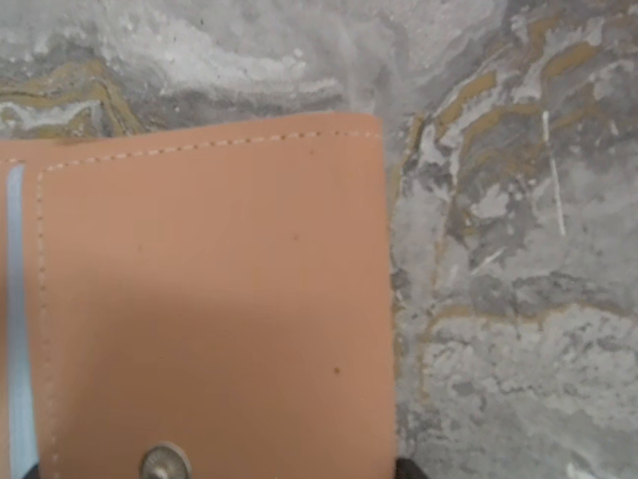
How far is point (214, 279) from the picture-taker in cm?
8.1

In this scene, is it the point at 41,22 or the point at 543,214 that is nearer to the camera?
the point at 41,22

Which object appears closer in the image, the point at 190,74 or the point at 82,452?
the point at 82,452

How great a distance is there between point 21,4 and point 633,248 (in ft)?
0.48

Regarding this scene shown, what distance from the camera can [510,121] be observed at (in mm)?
121

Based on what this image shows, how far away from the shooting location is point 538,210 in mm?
123

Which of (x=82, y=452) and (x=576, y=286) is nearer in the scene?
(x=82, y=452)

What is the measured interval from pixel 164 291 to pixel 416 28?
0.258 ft

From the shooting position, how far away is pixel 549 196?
124mm

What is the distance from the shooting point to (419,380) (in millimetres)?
118

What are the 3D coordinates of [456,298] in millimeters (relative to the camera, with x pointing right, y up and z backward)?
(29, -12, -119)

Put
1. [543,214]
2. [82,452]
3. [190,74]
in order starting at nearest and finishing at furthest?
[82,452]
[190,74]
[543,214]

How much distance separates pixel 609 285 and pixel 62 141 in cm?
12.5

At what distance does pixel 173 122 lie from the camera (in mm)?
103

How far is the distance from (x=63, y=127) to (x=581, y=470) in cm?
13.4

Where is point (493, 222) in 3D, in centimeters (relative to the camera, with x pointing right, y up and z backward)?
(3.7, 0.4, -12.1)

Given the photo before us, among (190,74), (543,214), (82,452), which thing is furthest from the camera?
(543,214)

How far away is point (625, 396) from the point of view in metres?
0.13

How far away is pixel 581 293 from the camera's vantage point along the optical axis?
0.13 m

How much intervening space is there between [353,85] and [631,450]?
9.8 cm

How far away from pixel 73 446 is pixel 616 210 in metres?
0.12

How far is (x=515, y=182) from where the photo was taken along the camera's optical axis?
0.399ft

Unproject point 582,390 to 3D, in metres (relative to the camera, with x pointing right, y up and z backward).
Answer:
(0.056, -0.031, -0.127)
